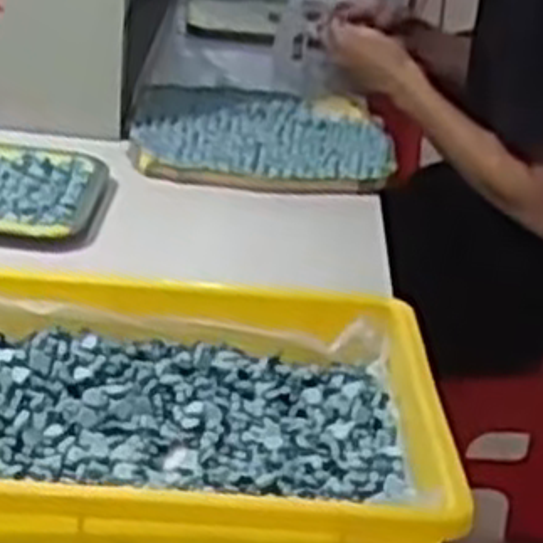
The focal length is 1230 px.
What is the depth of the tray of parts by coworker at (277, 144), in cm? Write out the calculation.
Edge pixels: (128, 129), (395, 154)
Physical span: about 26.6 cm
Apparent span = sqrt((395 - 128)^2 + (154 - 129)^2) = 268 px
Distance = focal length * physical span / apparent span = 1230 * 26.6 / 268 = 122.1 cm
